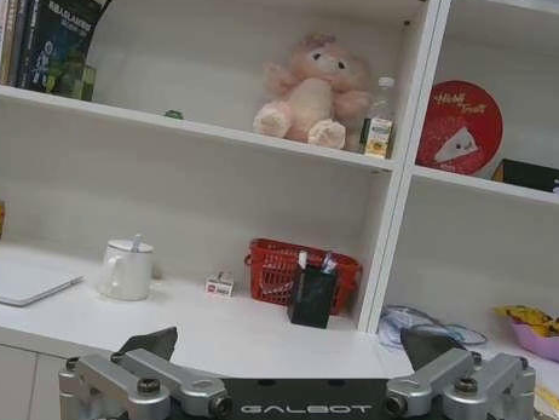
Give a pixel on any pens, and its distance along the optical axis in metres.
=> (303, 260), 0.964 metres
